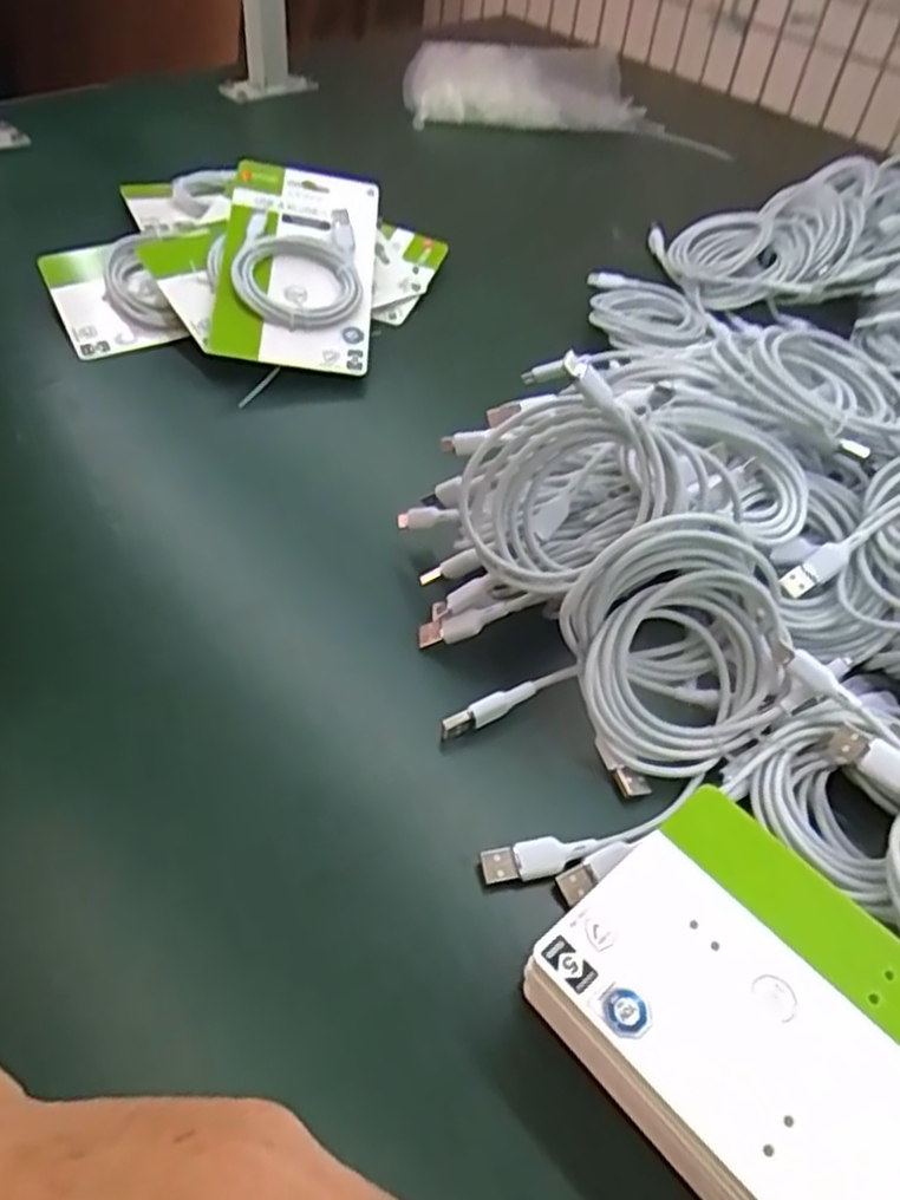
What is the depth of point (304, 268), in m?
0.553
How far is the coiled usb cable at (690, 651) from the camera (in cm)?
36.1
